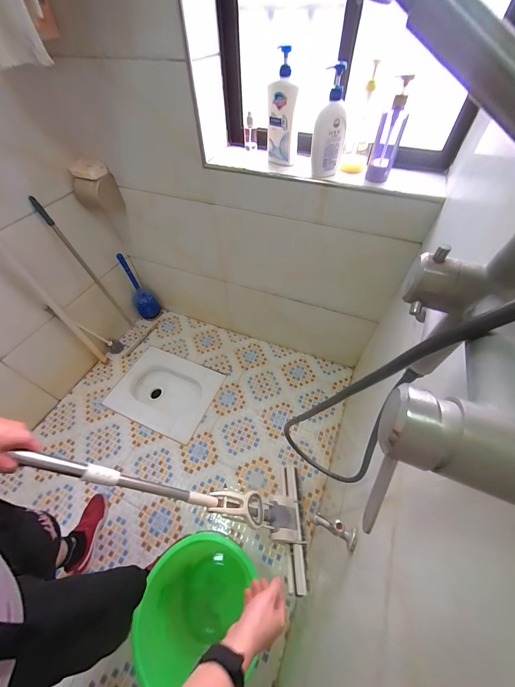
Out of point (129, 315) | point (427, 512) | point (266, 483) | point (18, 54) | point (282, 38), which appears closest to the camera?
point (427, 512)

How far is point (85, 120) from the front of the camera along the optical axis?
95.7cm

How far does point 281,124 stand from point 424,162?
459mm

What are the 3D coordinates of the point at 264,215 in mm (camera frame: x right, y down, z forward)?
(26, -498, 1008)

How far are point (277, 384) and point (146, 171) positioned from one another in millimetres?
1166

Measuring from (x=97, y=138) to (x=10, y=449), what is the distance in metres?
1.147

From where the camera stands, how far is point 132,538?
1.043 meters

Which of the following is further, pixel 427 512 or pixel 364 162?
pixel 364 162

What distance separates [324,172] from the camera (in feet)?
2.731

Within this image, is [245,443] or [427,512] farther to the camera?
[245,443]

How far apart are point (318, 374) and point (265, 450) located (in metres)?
0.510

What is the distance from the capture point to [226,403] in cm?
139.2

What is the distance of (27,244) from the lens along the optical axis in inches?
41.96

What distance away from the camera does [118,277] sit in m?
1.407

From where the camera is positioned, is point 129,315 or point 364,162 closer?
point 364,162

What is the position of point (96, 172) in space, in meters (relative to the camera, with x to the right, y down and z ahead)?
(-0.679, -0.722, 1.095)

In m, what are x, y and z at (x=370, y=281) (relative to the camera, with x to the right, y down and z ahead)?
(0.493, -0.271, 1.130)

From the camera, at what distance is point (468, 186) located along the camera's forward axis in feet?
2.390

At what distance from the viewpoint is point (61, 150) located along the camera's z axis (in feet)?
3.382

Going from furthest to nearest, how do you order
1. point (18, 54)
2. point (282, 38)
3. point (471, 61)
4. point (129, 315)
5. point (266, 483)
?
1. point (129, 315)
2. point (266, 483)
3. point (282, 38)
4. point (18, 54)
5. point (471, 61)

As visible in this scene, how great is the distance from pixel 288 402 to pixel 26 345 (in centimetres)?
137.7

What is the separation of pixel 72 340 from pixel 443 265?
5.365 ft

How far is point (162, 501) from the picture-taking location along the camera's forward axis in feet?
3.626
